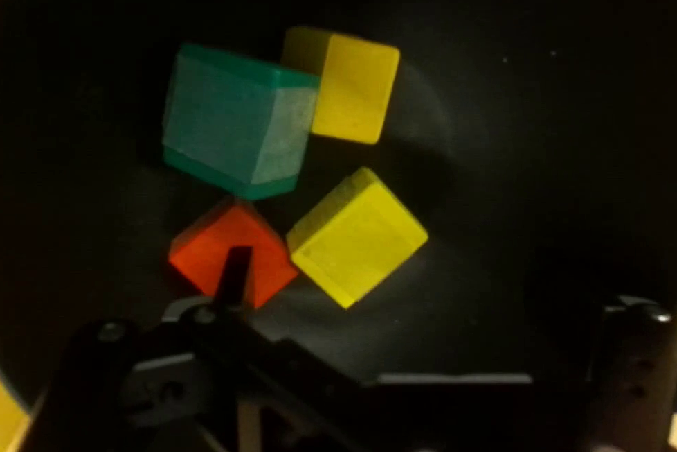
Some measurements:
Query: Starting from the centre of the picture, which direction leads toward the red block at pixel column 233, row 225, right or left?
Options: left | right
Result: left
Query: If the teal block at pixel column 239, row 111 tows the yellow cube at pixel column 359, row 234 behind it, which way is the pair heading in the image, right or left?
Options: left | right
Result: left
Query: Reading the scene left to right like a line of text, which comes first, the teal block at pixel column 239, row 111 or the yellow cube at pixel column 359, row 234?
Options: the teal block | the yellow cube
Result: the teal block
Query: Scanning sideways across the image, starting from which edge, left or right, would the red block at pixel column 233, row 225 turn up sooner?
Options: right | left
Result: left
